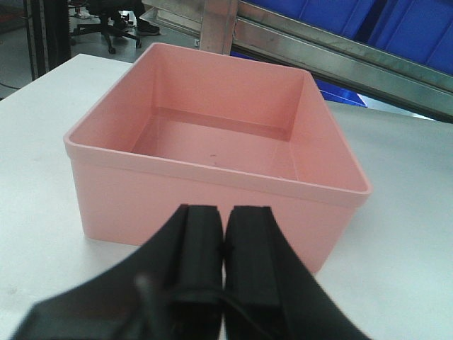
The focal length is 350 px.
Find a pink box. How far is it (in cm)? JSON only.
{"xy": [212, 192], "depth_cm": 26.6}
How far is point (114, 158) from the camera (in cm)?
25.0
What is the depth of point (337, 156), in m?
0.337
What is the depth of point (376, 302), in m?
0.302
